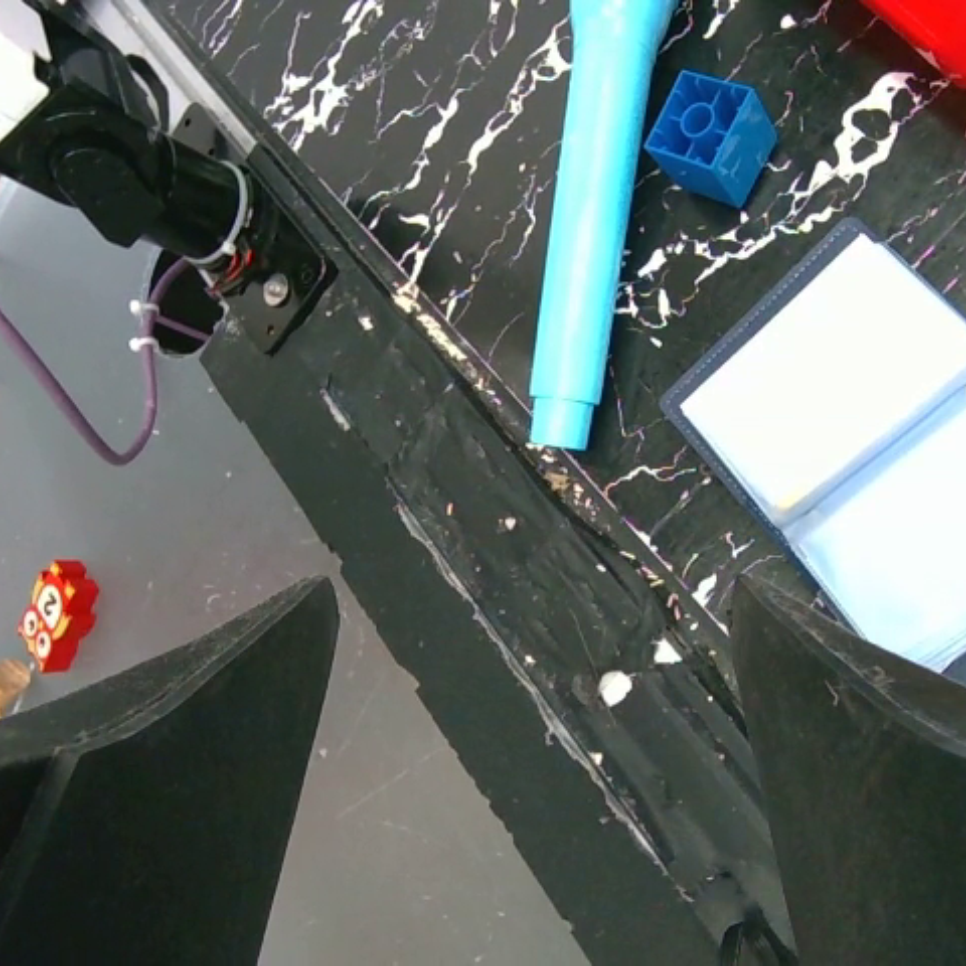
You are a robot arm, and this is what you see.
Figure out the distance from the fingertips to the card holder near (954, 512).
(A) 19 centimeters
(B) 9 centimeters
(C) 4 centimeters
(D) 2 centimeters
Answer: A
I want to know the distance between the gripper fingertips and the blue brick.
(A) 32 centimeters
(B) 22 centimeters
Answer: B
